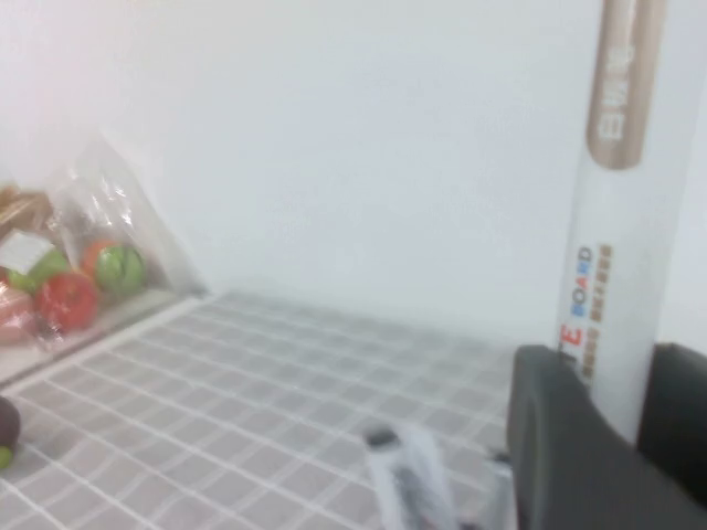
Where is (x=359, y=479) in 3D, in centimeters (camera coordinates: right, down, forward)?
(1.1, 16.0, 51.4)

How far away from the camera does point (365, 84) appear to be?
0.681 metres

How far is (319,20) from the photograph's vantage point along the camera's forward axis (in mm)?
683

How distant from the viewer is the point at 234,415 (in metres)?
0.645

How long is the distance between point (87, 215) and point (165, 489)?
66.1 cm

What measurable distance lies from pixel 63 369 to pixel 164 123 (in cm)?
35.4

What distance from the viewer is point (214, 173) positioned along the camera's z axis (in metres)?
0.896

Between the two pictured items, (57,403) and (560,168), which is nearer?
(560,168)

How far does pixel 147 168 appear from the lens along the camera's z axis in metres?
0.995

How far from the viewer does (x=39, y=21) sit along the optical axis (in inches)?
40.66

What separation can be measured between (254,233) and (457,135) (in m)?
0.354

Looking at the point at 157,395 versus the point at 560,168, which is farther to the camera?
the point at 157,395

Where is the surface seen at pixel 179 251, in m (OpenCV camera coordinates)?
(-0.253, -0.033, 1.024)

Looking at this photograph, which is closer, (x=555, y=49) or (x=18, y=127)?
(x=555, y=49)

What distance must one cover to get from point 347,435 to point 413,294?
228 millimetres

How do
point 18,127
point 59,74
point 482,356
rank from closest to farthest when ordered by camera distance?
1. point 482,356
2. point 59,74
3. point 18,127

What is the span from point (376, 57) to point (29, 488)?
0.508 m

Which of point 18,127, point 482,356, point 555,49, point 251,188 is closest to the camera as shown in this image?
point 555,49

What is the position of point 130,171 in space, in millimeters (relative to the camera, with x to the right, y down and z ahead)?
(-328, -155, 1030)

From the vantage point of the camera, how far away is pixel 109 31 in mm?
922

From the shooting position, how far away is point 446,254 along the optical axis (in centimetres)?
70.5

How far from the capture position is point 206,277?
3.321 feet

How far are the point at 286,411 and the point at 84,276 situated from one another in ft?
1.607
